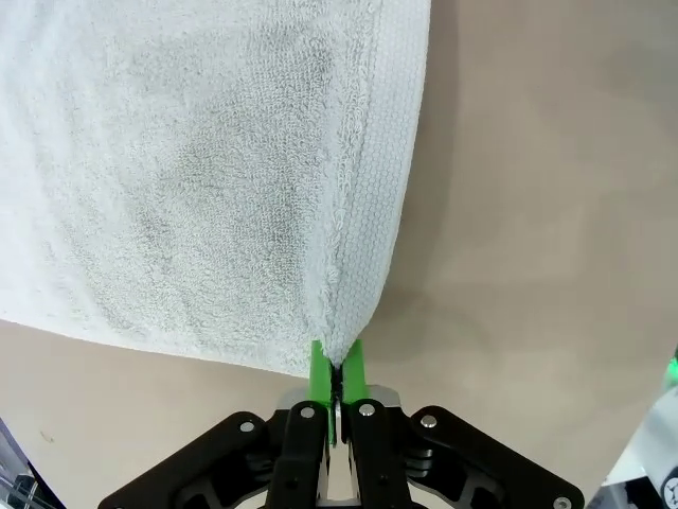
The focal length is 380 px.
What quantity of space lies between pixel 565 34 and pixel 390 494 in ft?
0.539

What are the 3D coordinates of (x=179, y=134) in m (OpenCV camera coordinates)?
(-0.064, -0.052, 0.141)

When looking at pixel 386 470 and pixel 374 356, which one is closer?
pixel 386 470

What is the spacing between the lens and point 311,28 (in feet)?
0.385

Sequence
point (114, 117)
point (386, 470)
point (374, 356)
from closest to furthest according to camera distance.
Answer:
1. point (386, 470)
2. point (114, 117)
3. point (374, 356)

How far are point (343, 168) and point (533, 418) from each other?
0.168m

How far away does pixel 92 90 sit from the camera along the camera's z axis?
135 mm

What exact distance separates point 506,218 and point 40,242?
24.3cm

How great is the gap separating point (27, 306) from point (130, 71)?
178 millimetres

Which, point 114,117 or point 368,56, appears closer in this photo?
point 368,56

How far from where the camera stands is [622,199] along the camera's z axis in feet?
0.436

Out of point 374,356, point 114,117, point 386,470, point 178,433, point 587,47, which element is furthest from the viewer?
point 178,433

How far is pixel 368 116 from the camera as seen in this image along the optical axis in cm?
12.6

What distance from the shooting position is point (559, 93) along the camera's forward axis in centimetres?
12.2

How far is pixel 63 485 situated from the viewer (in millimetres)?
321

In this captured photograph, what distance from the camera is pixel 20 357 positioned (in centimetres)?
23.0

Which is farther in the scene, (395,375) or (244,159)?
(395,375)

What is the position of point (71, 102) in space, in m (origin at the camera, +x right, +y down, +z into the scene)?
(-0.124, -0.075, 0.138)

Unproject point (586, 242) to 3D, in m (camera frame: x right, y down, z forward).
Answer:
(0.108, -0.009, 0.143)

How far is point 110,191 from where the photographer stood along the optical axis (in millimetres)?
155

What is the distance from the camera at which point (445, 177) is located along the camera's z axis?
0.142 m

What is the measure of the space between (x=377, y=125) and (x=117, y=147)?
0.113 m

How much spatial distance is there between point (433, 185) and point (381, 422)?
90 millimetres
